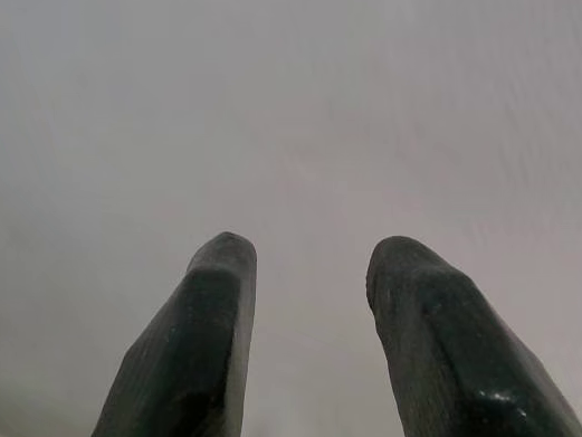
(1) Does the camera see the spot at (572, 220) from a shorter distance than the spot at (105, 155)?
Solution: Yes
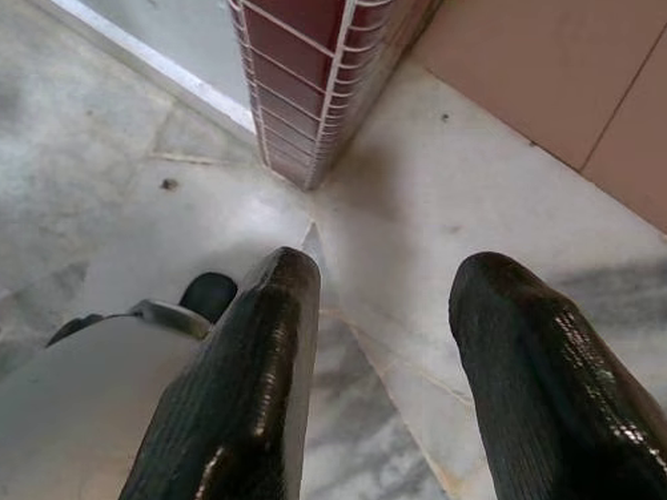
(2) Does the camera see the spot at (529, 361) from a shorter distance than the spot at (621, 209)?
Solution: Yes
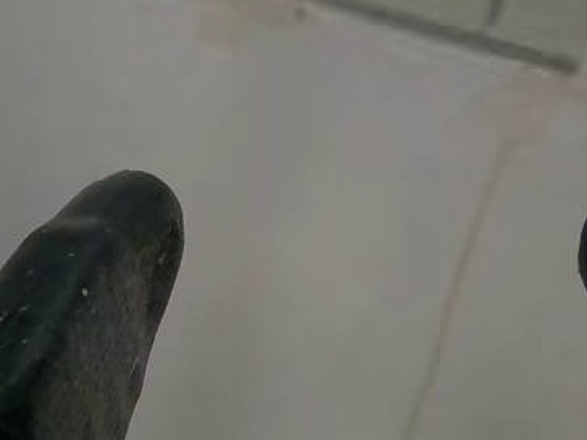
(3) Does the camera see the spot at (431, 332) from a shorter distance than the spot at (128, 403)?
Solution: No
